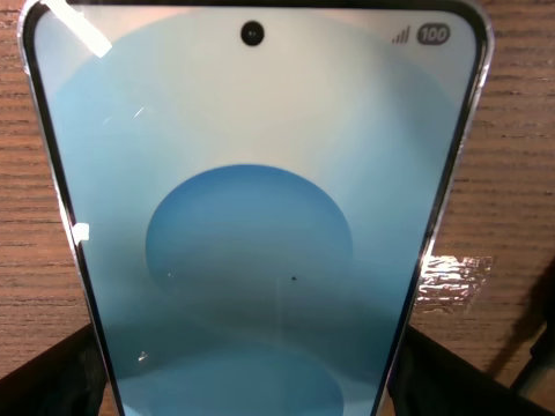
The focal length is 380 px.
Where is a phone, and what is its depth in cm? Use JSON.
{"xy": [254, 121], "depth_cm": 6.2}
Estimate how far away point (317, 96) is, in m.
0.060
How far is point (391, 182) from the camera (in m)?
0.067
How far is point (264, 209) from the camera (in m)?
0.069
